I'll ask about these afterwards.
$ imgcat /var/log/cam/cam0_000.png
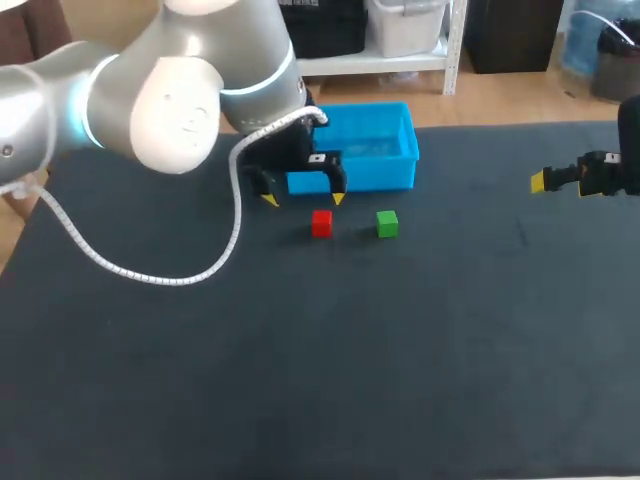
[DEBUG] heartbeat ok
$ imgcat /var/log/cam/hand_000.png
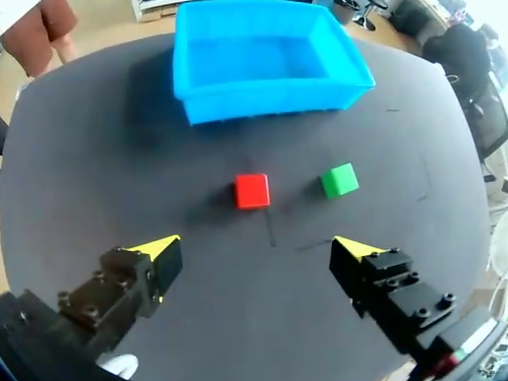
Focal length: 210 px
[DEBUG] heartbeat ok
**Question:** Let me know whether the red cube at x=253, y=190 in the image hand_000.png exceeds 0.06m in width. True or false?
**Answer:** false

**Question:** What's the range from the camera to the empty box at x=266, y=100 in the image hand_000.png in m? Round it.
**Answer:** Roughly 0.21m from the viewpoint.

